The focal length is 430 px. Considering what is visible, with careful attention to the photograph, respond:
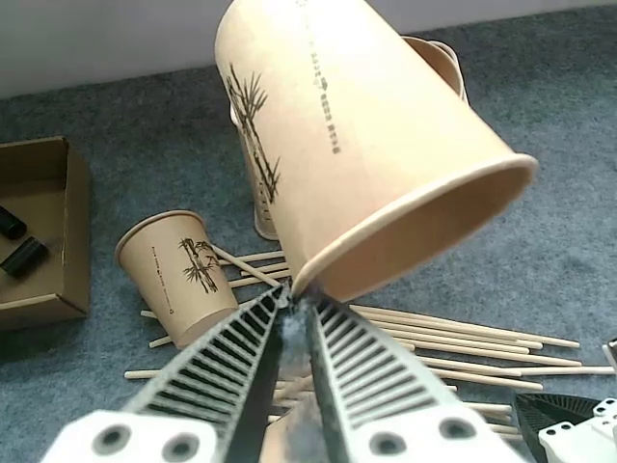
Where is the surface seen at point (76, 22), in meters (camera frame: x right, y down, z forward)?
(-0.225, -0.202, 0.423)

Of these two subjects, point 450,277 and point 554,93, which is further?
point 554,93

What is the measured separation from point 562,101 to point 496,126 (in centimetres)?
8.9

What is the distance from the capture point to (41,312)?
1.103 ft

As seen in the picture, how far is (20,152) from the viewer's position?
1.263 ft

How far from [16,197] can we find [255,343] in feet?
1.339

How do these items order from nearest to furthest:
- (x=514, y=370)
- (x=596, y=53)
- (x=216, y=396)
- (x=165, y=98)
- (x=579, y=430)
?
(x=216, y=396)
(x=579, y=430)
(x=514, y=370)
(x=165, y=98)
(x=596, y=53)

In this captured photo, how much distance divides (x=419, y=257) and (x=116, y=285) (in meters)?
0.305

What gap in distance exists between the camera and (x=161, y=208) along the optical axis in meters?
0.414

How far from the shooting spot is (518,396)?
12.73 inches

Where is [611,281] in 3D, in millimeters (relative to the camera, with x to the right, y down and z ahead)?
(272, 45, 390)

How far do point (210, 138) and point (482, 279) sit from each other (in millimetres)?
299

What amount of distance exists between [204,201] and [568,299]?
0.341 meters

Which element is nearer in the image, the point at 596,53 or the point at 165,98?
the point at 165,98

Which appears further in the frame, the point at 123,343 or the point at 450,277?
the point at 450,277

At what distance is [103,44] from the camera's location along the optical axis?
0.451 m

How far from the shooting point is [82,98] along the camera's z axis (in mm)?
473

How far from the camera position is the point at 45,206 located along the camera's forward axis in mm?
410

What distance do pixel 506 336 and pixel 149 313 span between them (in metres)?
0.293

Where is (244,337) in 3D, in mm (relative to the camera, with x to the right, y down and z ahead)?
(-16, 26, 109)

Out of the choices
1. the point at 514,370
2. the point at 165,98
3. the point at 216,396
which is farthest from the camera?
the point at 165,98

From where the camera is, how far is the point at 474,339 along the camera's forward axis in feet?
1.183

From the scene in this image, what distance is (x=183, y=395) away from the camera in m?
0.088
